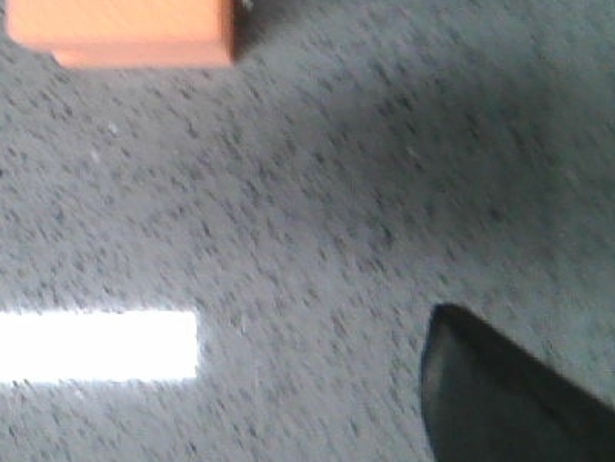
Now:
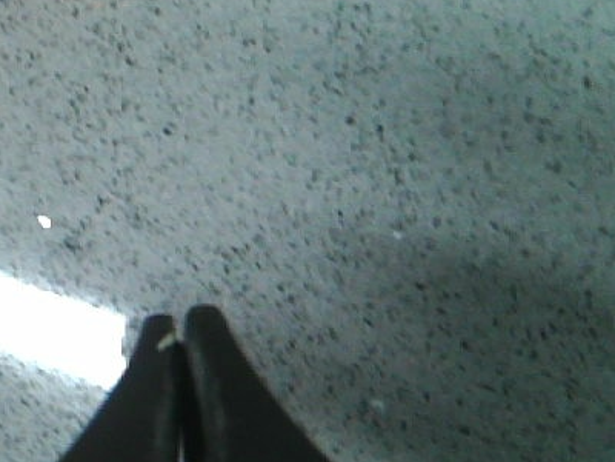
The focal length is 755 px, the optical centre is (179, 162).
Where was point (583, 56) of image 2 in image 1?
out of view
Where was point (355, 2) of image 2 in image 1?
out of view
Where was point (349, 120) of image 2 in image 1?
out of view
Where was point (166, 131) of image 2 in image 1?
out of view
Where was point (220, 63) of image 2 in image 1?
out of view
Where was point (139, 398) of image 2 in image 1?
on the gripper
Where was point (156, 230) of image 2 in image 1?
out of view
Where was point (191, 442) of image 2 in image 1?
on the gripper
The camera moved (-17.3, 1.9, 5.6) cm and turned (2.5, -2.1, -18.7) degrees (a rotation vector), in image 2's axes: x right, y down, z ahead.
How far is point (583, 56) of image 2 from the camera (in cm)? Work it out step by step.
In image 1: out of view, so can't triangulate
Estimated depth ≈ 22.1 cm
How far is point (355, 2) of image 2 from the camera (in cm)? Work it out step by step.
In image 1: out of view, so can't triangulate
Estimated depth ≈ 23.1 cm
